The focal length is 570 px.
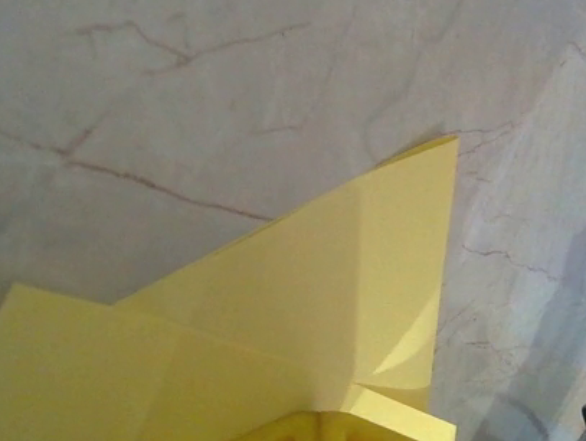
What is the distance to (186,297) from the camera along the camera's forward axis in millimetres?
64

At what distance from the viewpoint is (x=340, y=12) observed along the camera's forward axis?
0.223ft

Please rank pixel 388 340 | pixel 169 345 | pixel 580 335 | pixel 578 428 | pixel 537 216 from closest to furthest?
pixel 169 345, pixel 388 340, pixel 537 216, pixel 580 335, pixel 578 428

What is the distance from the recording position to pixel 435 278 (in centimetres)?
10.6

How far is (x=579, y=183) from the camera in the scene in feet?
0.545

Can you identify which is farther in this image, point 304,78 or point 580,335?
point 580,335

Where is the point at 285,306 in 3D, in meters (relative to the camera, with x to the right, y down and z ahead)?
(-0.001, 0.012, 0.077)

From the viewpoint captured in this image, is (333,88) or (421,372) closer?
(333,88)

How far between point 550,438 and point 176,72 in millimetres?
287

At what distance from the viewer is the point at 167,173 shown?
0.188ft

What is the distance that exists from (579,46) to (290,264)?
0.323ft

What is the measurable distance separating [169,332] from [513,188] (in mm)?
92

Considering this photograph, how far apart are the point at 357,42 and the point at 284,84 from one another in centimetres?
1.3

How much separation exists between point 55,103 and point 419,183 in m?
0.061

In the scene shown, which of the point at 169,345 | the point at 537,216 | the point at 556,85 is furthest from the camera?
the point at 537,216

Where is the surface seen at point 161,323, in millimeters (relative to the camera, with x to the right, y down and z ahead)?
(-14, 11, 62)

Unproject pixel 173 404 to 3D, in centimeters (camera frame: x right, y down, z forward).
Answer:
(-1.4, 2.2, 6.7)

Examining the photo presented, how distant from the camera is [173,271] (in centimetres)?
6.2

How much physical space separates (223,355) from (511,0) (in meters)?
0.078

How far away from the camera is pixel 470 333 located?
0.138 m

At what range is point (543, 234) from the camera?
15.5cm

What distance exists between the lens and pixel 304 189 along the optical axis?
0.242 feet
